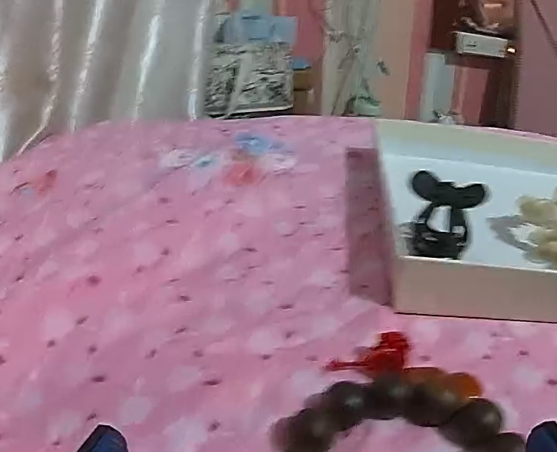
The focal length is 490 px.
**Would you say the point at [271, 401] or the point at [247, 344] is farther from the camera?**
The point at [247, 344]

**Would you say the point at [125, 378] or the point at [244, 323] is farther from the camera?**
The point at [244, 323]

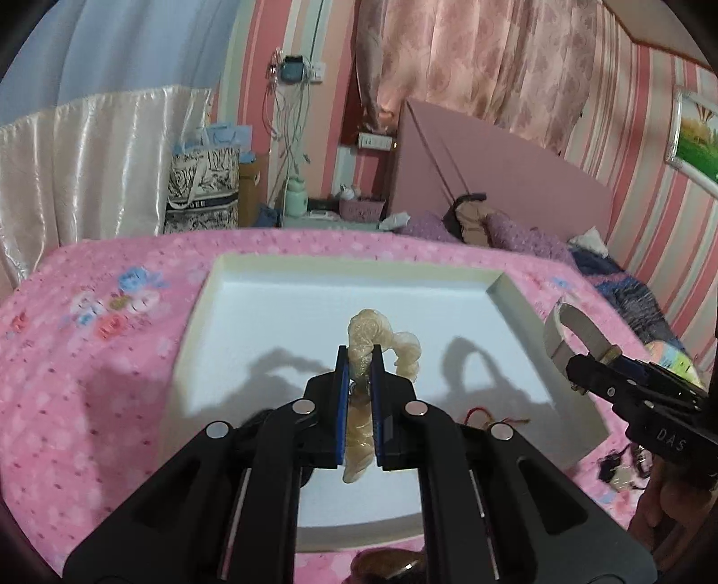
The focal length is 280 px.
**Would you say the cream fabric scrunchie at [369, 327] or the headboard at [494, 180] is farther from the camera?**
The headboard

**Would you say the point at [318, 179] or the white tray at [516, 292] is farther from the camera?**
The point at [318, 179]

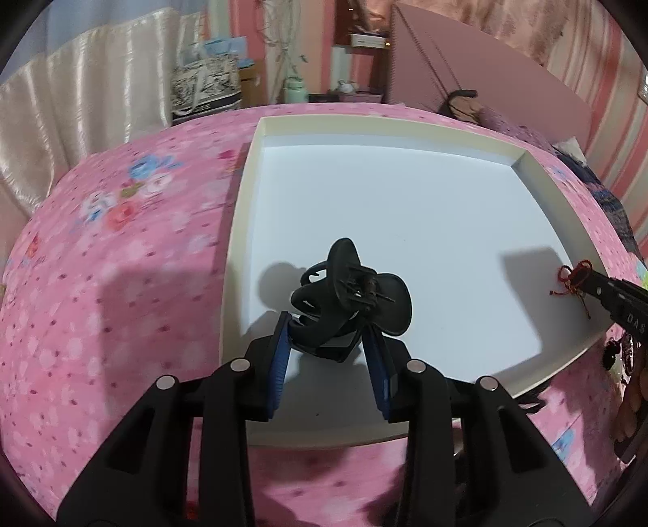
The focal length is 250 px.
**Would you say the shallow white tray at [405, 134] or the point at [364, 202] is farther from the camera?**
The shallow white tray at [405, 134]

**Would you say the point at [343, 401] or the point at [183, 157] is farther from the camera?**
The point at [183, 157]

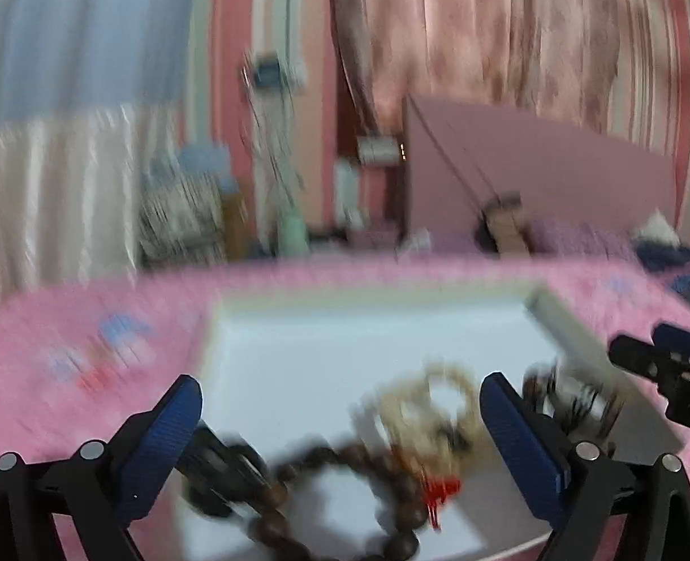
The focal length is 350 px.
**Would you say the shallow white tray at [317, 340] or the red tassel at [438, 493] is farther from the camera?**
The shallow white tray

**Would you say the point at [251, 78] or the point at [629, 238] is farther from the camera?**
The point at [629, 238]

